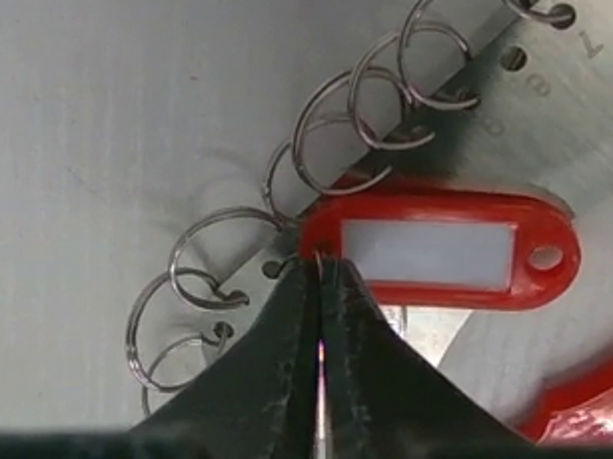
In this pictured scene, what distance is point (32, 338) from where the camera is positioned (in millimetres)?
188

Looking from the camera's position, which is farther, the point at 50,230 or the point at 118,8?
the point at 50,230

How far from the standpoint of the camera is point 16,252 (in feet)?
0.584

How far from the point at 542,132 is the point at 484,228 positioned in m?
0.019

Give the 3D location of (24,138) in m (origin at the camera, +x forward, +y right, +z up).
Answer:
(0.165, -0.054, 0.018)

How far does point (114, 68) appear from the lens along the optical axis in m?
0.155

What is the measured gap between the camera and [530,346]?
166 millimetres

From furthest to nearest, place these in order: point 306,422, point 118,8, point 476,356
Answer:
point 476,356, point 118,8, point 306,422

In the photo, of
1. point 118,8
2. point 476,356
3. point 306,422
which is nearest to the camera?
point 306,422

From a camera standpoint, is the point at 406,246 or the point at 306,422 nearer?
the point at 306,422

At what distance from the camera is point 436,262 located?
0.152 m

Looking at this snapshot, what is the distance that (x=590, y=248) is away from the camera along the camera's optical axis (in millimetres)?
155

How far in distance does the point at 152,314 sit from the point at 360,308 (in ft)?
0.239

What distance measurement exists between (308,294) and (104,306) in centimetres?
7.1

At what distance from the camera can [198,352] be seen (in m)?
0.182

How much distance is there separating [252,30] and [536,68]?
48mm

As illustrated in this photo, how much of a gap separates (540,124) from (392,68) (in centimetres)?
2.7

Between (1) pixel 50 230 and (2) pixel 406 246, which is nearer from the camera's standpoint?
(2) pixel 406 246

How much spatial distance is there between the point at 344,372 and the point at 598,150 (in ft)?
0.235

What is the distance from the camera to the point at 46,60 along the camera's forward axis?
157 millimetres

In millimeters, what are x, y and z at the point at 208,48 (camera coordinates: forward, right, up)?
(150, -17, 32)

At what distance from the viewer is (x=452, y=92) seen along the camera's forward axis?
0.470ft

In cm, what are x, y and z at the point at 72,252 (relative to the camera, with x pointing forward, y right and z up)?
(17.6, -4.7, -0.4)
